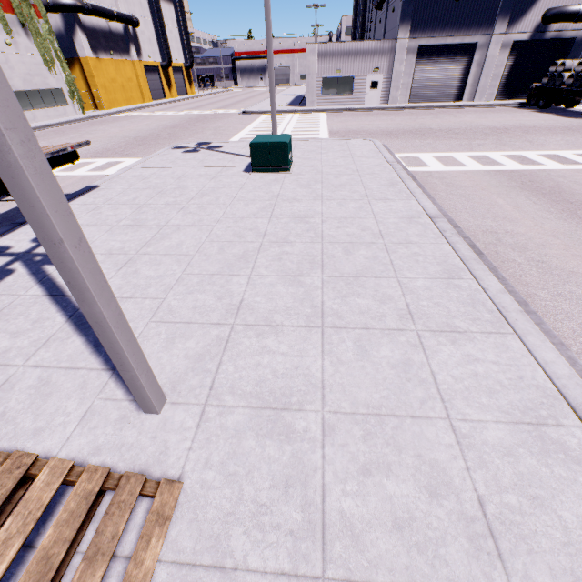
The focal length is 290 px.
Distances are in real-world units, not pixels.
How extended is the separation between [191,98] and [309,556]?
63545mm

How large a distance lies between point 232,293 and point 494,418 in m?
3.68

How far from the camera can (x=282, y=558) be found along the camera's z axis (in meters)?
2.10

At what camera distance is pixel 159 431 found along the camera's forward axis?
2.89 m

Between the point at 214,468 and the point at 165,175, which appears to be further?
the point at 165,175

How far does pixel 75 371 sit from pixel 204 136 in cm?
1880

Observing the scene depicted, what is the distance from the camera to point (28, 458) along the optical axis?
2305 millimetres

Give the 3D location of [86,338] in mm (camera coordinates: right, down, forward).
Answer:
(-2805, 656, 3998)

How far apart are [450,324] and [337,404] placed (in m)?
2.04

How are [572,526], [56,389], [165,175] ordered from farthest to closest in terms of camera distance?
[165,175] > [56,389] > [572,526]

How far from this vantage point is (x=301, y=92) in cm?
5228

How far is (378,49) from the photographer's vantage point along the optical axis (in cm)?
2644

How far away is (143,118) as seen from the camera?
28453 mm

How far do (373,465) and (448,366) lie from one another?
60.7 inches

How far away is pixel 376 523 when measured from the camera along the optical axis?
2250mm

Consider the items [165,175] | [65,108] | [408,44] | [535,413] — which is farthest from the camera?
[65,108]

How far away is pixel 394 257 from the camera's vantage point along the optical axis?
5406 millimetres

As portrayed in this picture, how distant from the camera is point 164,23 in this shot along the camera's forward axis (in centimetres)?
4406

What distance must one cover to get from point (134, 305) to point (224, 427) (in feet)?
8.84

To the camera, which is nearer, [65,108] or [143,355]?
[143,355]

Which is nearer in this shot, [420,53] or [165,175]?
[165,175]

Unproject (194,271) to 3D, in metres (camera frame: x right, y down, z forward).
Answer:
(-1.75, -0.35, 5.26)

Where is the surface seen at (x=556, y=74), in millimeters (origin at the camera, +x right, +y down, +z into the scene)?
(20538, -16746, 22469)
